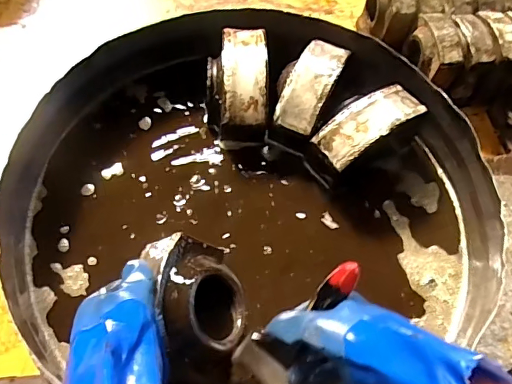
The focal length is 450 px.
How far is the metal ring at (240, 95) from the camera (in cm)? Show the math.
Edges: (235, 28), (235, 148)
Actual size ~ 17.2 cm
Size in pixels = 148 - 28 = 120 px
Depth = focal length * actual size / size in pixels = 450 * 17.2 / 120 = 64.5 cm
